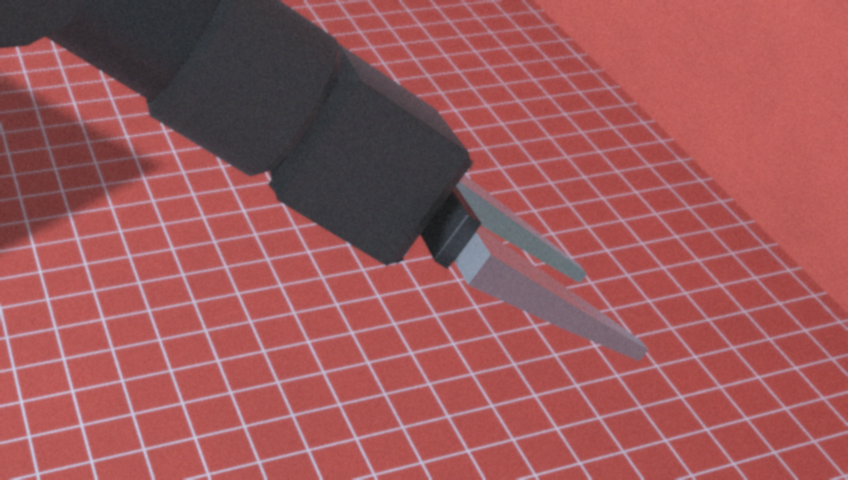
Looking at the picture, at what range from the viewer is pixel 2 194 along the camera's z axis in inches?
31.98

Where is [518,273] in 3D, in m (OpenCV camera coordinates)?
(0.029, 0.010, 0.383)

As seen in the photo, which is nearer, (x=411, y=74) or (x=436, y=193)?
(x=436, y=193)

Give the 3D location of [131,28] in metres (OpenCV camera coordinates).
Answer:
(-0.086, -0.062, 0.368)

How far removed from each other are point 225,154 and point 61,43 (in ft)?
0.195

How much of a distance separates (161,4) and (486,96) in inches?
24.08

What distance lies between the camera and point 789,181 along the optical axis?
819 mm

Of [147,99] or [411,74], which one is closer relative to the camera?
[147,99]

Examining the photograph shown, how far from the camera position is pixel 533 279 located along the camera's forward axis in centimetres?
38.9

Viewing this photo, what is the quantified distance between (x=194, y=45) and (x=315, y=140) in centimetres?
4.7

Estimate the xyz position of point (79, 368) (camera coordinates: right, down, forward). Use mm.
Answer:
(-191, 71, 691)

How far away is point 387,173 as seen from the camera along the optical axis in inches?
15.60

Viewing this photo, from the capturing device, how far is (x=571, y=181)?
88.1 centimetres

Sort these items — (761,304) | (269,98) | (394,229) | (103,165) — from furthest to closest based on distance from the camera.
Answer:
1. (103,165)
2. (761,304)
3. (394,229)
4. (269,98)

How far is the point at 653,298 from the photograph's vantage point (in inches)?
30.85

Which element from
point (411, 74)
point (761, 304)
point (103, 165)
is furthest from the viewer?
point (411, 74)

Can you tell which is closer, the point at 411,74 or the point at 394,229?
the point at 394,229

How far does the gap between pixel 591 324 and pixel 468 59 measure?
628 millimetres

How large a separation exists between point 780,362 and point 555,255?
0.315m

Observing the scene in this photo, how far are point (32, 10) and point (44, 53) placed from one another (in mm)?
634

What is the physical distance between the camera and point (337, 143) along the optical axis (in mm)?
389

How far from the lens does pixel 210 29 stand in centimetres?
37.2

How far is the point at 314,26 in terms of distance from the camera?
1.303ft
